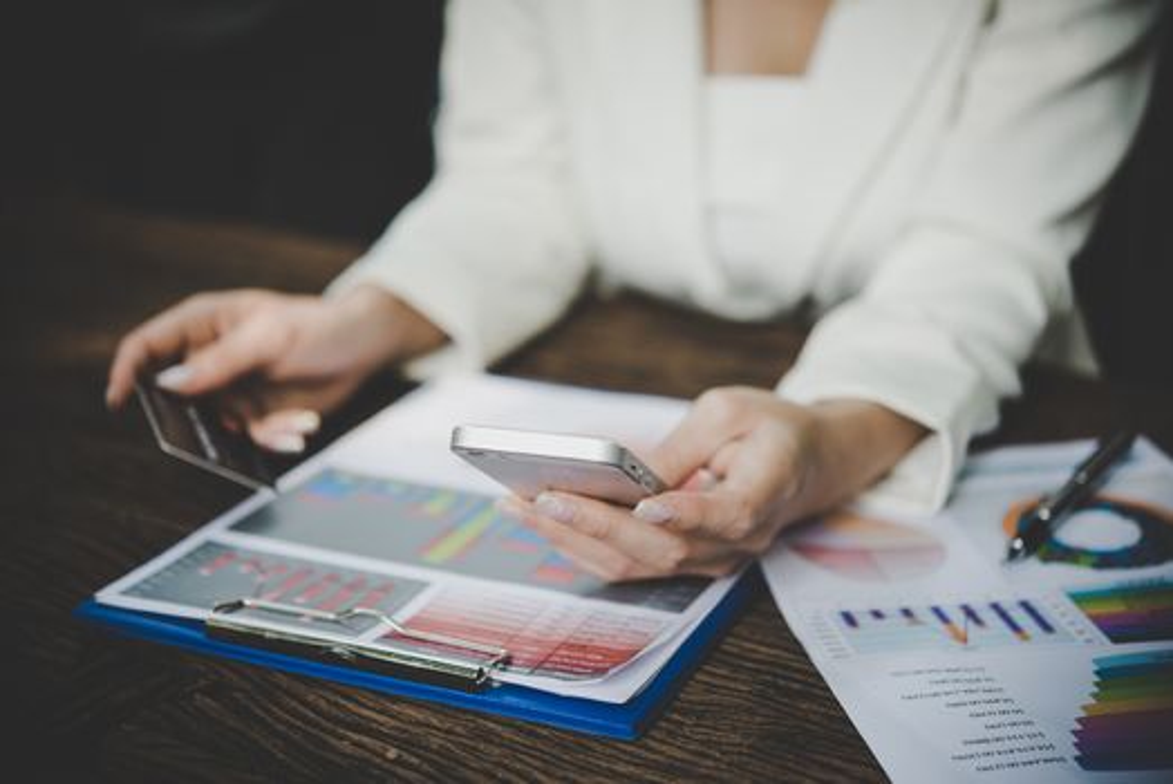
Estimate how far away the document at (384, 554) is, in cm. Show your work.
Edge pixels: (97, 598), (735, 578)
Actual span across the line of sight ≈ 34.3 cm
Apparent span = √((735 − 97)² + (598 − 578)²) = 638 px
Focal length ≈ 910 px
Depth = focal length × actual span ÷ apparent span = 910 × 34.3 ÷ 638 = 48.9 cm
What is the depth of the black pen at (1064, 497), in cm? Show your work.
Edge pixels: (1005, 558), (1133, 430)
Actual span across the line of sight ≈ 10.6 cm
Apparent span = √((1133 − 1005)² + (558 − 430)²) = 181 px
Depth = focal length × actual span ÷ apparent span = 910 × 10.6 ÷ 181 = 53.3 cm
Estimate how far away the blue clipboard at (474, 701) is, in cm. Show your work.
Edge pixels: (81, 615), (742, 602)
Actual span across the line of sight ≈ 29.9 cm
Apparent span = √((742 − 81)² + (615 − 602)²) = 661 px
Depth = focal length × actual span ÷ apparent span = 910 × 29.9 ÷ 661 = 41.2 cm
